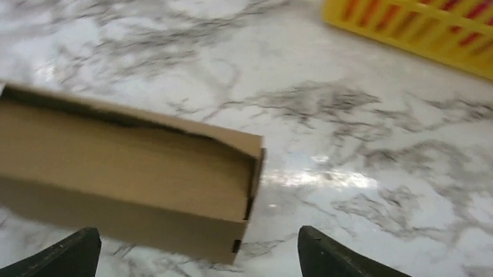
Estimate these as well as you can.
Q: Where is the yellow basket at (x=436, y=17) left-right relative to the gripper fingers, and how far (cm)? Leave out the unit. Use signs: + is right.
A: +16.5
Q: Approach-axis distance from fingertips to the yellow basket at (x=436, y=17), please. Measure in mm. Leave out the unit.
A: 165
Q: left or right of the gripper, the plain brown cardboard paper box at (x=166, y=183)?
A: left
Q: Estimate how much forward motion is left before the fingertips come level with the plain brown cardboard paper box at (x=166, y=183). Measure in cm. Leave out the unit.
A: 5.1
